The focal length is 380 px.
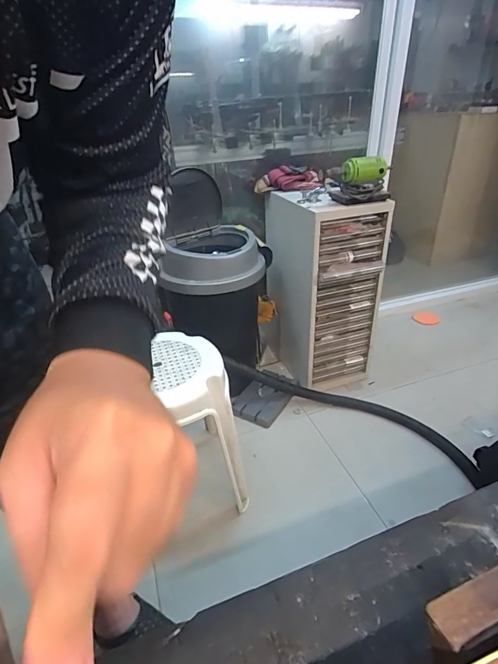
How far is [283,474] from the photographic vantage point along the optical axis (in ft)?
4.44

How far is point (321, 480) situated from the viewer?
1265 millimetres

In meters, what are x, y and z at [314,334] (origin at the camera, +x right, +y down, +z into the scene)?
(0.235, 0.010, 1.373)

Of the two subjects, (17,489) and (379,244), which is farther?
(379,244)

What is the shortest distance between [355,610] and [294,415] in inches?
49.18

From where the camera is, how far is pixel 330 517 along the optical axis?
1.19 m

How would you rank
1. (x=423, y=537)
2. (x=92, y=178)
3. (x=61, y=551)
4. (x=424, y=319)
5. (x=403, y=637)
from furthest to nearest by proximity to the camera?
(x=424, y=319) → (x=92, y=178) → (x=423, y=537) → (x=403, y=637) → (x=61, y=551)

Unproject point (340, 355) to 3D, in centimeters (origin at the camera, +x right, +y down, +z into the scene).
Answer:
(35.6, 9.3, 150.4)

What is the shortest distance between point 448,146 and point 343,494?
2.08 m

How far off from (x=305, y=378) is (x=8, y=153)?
4.481 feet

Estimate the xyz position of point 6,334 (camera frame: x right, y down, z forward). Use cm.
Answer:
(-28.6, 0.3, 45.3)

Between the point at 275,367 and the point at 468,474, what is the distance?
81.0cm

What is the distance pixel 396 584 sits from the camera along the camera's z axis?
215 mm

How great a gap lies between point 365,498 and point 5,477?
3.772 ft

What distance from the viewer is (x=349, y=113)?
182.4 centimetres

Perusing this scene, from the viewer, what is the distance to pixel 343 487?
120.0 cm

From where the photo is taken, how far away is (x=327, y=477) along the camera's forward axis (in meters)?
1.25

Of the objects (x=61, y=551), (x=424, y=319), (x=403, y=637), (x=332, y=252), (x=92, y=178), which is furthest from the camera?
(x=424, y=319)

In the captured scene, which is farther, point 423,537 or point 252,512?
point 252,512

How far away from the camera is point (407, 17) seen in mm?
1296

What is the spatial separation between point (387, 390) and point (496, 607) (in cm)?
176.7

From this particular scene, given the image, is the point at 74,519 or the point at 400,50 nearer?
the point at 74,519

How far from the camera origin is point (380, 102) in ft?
4.74
